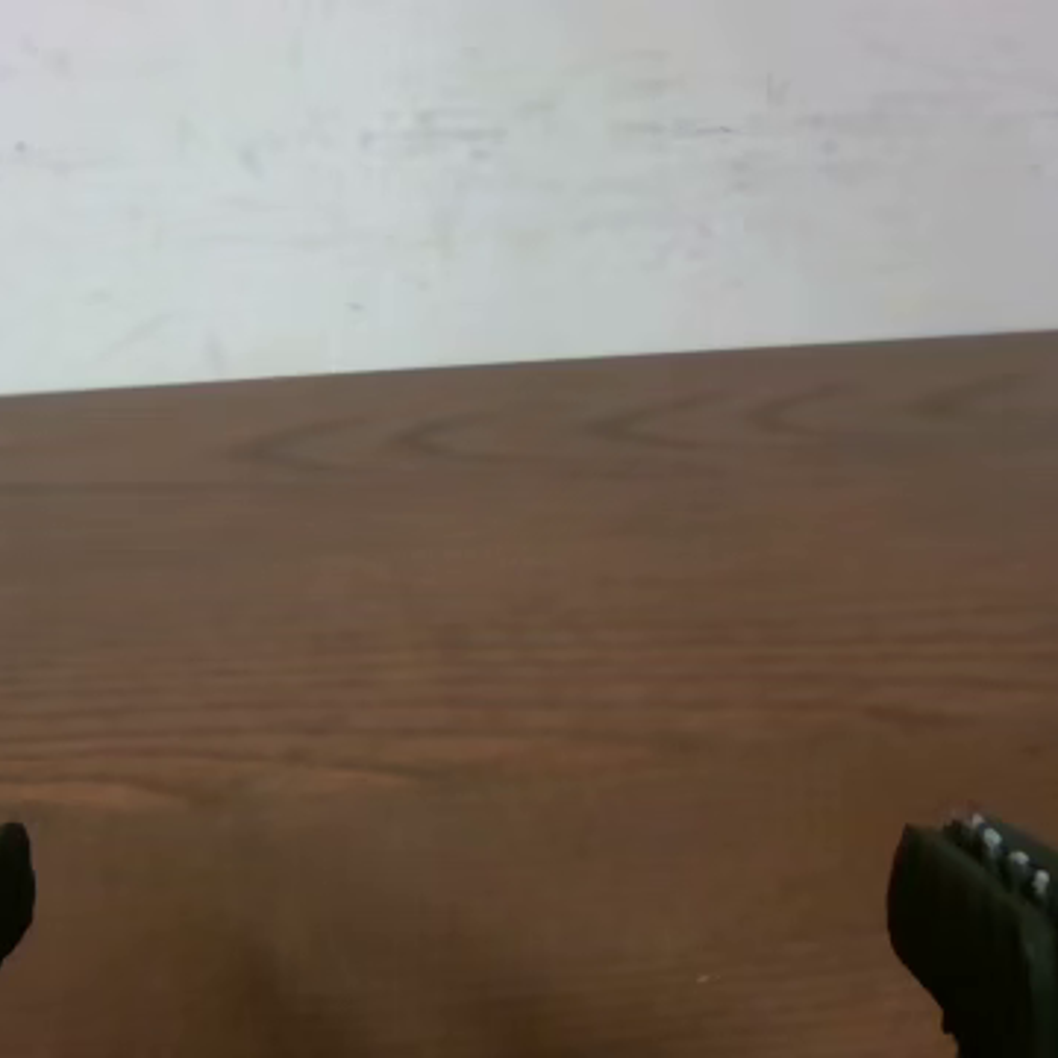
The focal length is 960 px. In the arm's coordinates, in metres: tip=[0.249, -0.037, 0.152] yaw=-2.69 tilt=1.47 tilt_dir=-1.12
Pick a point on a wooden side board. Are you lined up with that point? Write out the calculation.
Wooden side board: pixel (465, 677)
Going straight down, the gripper lands: below the image
Offset right in the image ≈ -0.002 m
Offset up in the image ≈ 0.219 m
Image right, in the arm's axes = (cos(yaw), sin(yaw)) = (cos(-2.69), sin(-2.69)) = (-0.900, -0.436)
Image up, in the arm's axes = (-sin(yaw), cos(yaw)) = (0.436, -0.900)
Move = offset right · image right + offset up · image up = -0.002 · (-0.900, -0.436) + 0.219 · (0.436, -0.900) = (0.097, -0.196) m
Target = tip + move = (0.249, -0.037) + (0.097, -0.196) = (0.346, -0.233) m
Length of the move = √(0.097² + (-0.196)²) = 0.219 m
Lined up (within 0.02 m)? 0.219 ≥ 0.02, so no
